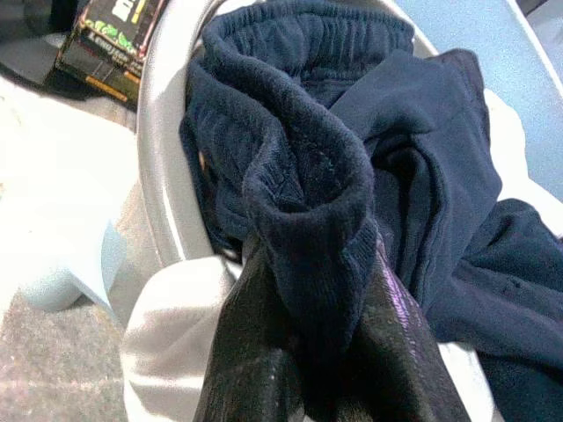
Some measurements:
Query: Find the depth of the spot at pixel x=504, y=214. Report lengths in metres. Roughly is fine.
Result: 0.20
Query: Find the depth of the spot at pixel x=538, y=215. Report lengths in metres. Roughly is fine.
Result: 0.20
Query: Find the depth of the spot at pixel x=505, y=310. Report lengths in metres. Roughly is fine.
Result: 0.14
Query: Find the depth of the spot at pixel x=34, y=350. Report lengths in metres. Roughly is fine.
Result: 0.52
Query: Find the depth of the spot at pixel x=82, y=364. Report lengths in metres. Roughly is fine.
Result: 0.55
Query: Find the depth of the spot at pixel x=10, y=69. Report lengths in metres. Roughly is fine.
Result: 0.62
